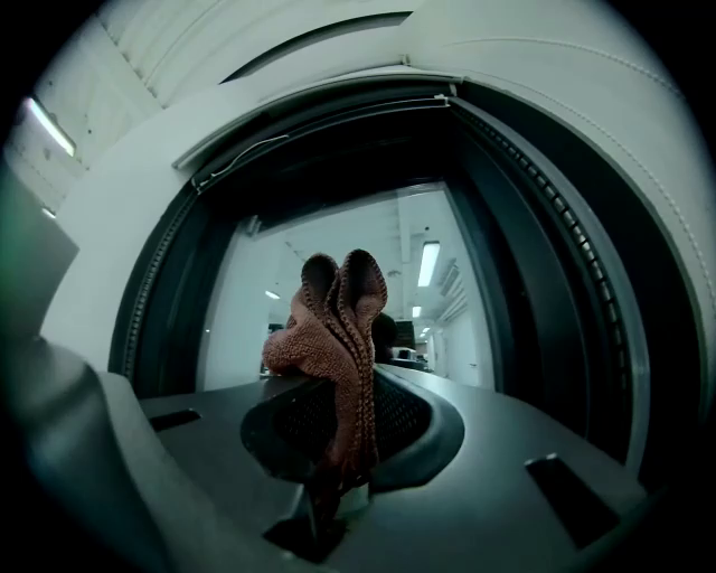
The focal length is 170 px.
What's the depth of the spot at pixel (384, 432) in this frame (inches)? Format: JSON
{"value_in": 3.0}

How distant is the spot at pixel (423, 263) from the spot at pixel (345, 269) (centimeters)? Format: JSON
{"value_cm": 223.5}

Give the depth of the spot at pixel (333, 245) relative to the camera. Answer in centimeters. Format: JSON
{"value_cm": 235.0}

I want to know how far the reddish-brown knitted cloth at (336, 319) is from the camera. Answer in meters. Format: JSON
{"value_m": 0.094}

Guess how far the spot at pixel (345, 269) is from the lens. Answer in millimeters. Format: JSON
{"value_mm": 101}

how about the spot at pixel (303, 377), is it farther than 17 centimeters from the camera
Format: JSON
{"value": false}

